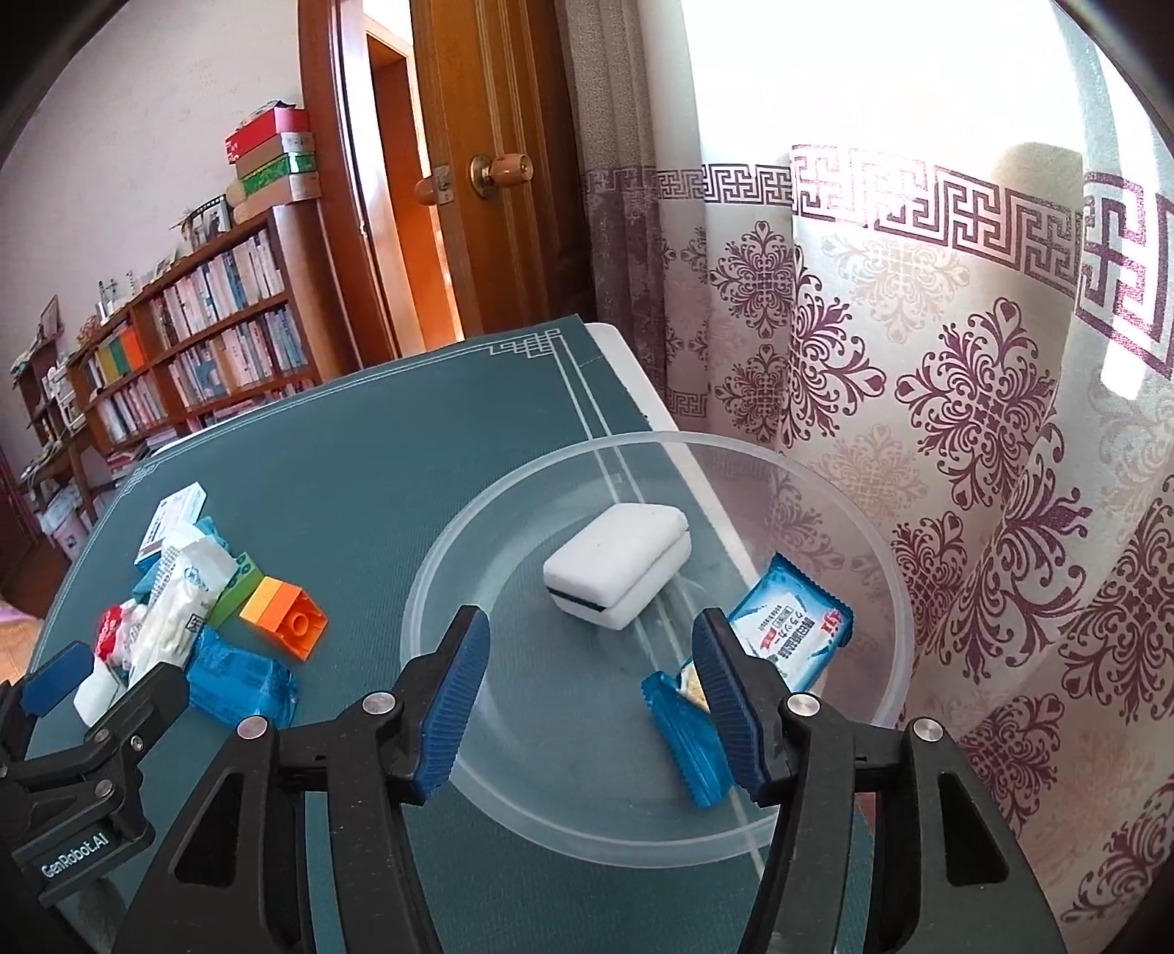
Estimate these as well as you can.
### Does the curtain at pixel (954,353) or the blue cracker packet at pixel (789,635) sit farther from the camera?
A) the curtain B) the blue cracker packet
A) the curtain

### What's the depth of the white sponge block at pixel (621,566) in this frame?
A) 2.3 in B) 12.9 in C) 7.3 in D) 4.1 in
C) 7.3 in

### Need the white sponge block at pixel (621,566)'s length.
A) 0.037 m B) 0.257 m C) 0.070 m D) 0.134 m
C) 0.070 m

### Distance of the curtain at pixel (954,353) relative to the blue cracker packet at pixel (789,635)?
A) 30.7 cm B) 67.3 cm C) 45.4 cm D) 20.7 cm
D) 20.7 cm

